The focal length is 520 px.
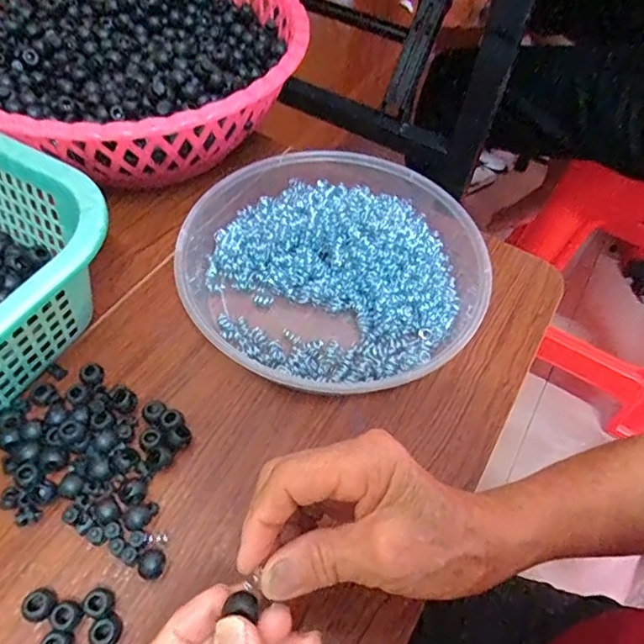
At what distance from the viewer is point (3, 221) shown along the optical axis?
0.39 m

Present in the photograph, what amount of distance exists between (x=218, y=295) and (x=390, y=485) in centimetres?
23.3

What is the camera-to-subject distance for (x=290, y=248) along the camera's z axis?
16.04 inches

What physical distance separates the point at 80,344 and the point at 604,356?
83.5 cm

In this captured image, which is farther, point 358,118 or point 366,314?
point 358,118

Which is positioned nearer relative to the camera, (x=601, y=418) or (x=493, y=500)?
(x=493, y=500)

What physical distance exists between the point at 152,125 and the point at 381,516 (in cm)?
30.0

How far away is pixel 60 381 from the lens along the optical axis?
1.175 feet

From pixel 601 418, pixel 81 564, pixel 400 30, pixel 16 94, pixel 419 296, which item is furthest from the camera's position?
pixel 601 418

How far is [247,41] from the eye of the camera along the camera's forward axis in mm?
507

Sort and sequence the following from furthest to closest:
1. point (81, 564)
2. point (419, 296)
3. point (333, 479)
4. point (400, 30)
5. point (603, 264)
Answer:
point (603, 264) > point (400, 30) > point (419, 296) > point (81, 564) > point (333, 479)

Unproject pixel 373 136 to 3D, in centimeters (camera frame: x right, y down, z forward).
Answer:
(6.3, -22.7, 64.1)

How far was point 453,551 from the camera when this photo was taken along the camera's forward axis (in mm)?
217

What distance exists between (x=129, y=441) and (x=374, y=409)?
0.524 feet

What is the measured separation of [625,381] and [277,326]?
0.76 meters

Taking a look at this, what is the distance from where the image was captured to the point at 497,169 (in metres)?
1.52

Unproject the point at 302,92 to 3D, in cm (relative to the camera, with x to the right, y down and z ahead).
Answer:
(-2.4, -28.1, 64.0)

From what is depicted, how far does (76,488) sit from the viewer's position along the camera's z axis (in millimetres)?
310

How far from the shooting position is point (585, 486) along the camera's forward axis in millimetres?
268

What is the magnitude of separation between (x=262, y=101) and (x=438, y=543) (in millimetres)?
353

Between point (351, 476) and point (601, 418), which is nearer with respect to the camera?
point (351, 476)

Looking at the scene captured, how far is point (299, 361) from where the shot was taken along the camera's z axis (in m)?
0.36

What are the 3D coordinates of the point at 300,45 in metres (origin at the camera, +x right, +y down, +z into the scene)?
(-0.018, -0.231, 0.440)
